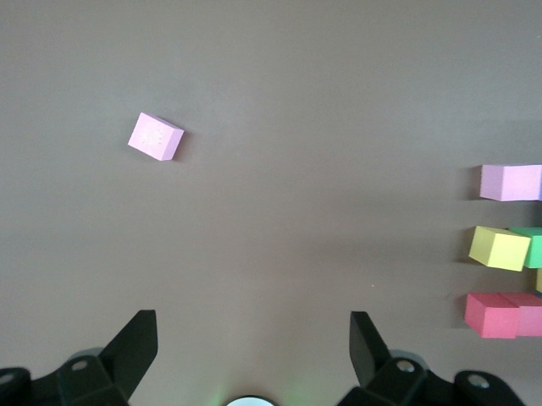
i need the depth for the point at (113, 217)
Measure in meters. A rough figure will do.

The point at (113, 217) sits about 0.64 metres away.

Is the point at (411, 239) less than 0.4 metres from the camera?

nope

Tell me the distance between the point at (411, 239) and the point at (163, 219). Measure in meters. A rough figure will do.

That's roughly 0.48 metres.

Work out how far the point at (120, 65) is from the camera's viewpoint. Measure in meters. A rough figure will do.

The camera is 0.59 metres from the point at (120, 65).

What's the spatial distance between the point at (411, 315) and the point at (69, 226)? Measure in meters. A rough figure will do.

They're about 0.71 metres apart.

